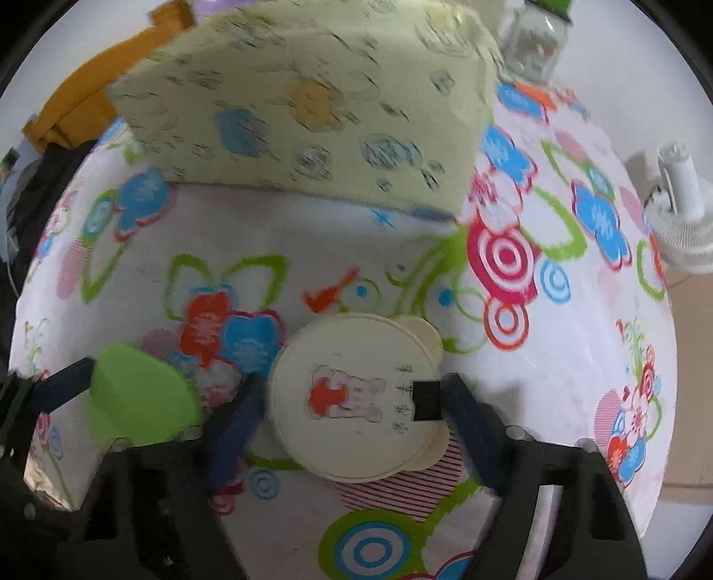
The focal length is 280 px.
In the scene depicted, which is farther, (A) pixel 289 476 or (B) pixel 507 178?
(B) pixel 507 178

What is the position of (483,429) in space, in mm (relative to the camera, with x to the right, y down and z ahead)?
(41, 40, 74)

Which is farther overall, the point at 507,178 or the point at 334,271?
the point at 507,178

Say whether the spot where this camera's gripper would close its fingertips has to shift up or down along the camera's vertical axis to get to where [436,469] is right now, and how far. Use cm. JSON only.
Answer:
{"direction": "down", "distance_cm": 3.9}

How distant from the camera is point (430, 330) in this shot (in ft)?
0.390

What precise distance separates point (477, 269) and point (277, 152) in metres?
0.118

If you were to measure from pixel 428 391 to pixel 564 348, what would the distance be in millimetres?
91

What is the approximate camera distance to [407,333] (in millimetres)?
118

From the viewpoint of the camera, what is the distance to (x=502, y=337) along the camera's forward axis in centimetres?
12.5

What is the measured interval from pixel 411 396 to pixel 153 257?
0.560 ft

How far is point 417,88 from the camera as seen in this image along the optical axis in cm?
6.8

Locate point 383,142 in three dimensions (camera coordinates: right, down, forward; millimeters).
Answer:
(12, -65, 96)

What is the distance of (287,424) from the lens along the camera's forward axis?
10.6 centimetres

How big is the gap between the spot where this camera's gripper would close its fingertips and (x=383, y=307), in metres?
0.038

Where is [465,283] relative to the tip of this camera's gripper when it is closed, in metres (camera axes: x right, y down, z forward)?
(0.056, -0.048, 0.004)

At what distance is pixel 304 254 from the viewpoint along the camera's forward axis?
0.138 meters

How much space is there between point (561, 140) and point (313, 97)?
0.877 feet

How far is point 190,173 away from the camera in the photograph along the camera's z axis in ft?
0.460

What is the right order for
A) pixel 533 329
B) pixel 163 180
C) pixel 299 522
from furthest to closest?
1. pixel 163 180
2. pixel 533 329
3. pixel 299 522

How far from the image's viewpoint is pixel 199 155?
12.1cm

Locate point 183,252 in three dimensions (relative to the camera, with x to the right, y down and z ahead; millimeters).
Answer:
(-103, -32, 140)

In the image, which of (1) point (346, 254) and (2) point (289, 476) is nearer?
(2) point (289, 476)

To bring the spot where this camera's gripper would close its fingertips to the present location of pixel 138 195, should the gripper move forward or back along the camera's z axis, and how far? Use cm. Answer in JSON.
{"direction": "forward", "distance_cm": 2.9}

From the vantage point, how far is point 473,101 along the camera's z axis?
2.60 inches

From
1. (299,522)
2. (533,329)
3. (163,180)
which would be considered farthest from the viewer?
(163,180)

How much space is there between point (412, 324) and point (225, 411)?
8.5cm

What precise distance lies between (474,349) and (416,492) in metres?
0.075
